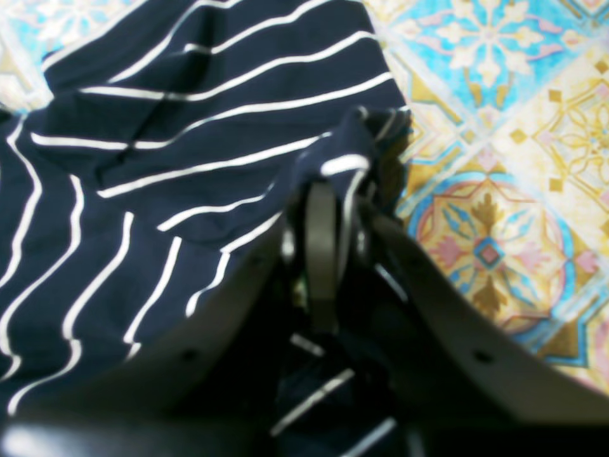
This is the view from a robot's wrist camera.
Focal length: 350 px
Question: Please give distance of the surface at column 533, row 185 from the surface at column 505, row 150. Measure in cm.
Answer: About 2.4 cm, straight-line.

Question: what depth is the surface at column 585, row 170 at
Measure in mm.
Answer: Its depth is about 177 mm.

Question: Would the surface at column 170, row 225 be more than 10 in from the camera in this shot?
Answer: No

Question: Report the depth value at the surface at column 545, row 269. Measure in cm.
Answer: I'd estimate 16.9 cm.

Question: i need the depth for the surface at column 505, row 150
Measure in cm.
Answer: I'd estimate 18.4 cm.

